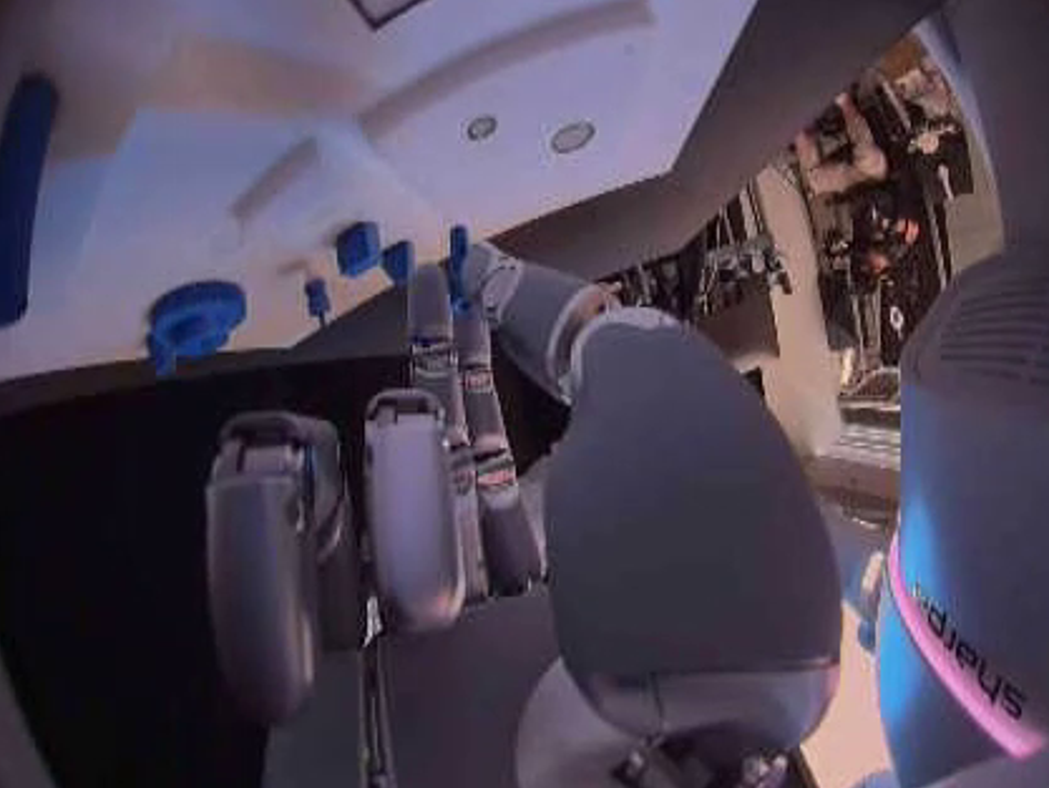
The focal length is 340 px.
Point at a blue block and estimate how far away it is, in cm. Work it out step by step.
Position in the image: (358, 245)
Edge pixels: (355, 225), (361, 273)
Size in the image = sqrt((361 - 355)**2 + (273 - 225)**2) = 48 px
Physical size ~ 2.1 cm
Distance from the camera = focal length * physical size / size in the image = 340 * 2.1 / 48 = 14.9 cm
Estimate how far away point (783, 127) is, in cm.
20.9
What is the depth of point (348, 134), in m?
0.098
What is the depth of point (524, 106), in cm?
12.1
